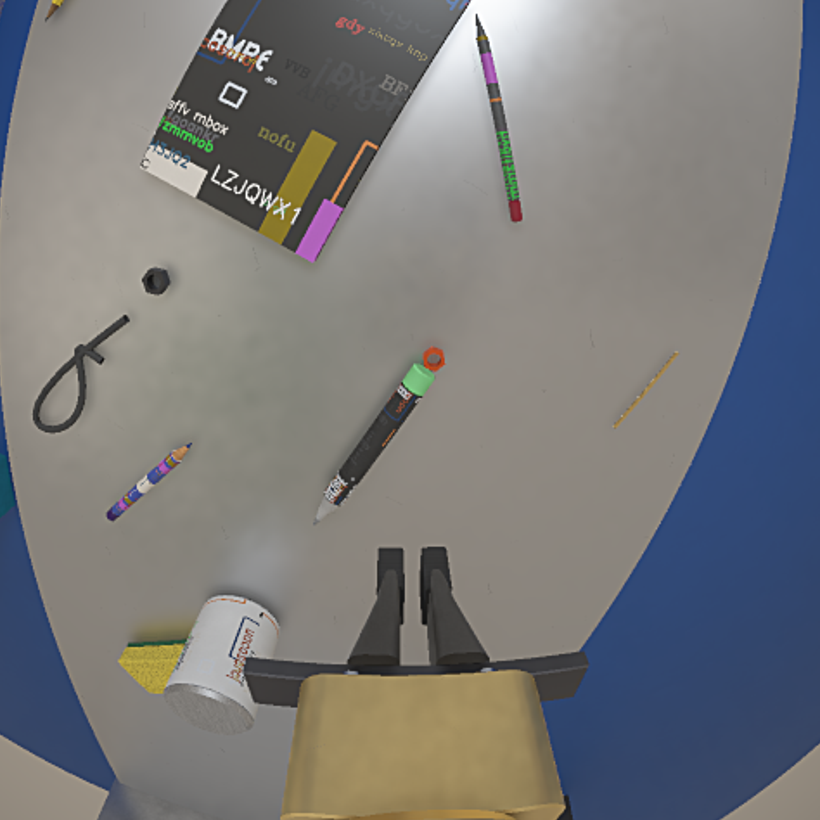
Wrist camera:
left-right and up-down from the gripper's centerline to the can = Left by 13.5 centimetres, then down by 20.2 centimetres
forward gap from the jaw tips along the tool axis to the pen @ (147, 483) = 16.2 centimetres
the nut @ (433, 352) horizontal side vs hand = Right
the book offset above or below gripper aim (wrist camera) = Up by 18.8 centimetres
